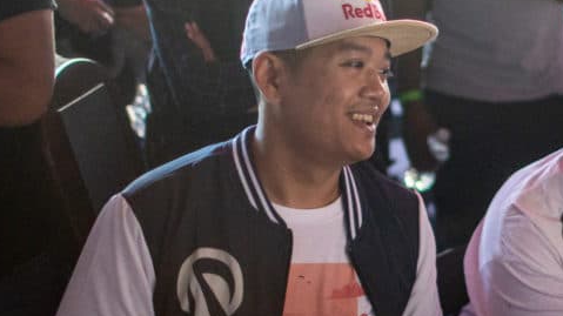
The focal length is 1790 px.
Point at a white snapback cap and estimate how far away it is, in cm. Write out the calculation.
Pixel: (323, 17)
Opposite edges: (249, 14), (434, 26)
Apparent size = sqrt((434 - 249)^2 + (26 - 14)^2) = 185 px
Actual size ≈ 22.8 cm
Distance from the camera = focal length * actual size / apparent size = 1790 * 22.8 / 185 = 220.6 cm
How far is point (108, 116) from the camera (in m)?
2.44
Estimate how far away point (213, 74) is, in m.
2.86
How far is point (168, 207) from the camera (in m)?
2.08
